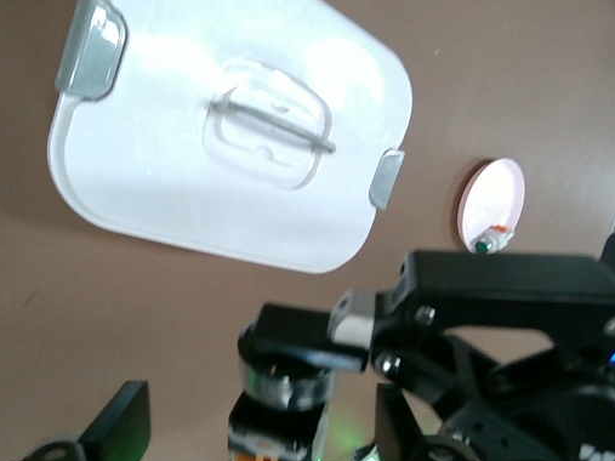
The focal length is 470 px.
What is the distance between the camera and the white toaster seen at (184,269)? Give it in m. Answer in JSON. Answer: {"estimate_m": null}
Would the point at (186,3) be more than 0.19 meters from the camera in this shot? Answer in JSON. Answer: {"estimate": true}
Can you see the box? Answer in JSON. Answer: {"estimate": true}
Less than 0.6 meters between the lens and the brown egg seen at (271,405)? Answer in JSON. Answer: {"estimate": null}
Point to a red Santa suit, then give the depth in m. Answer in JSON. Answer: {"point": null, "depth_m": null}
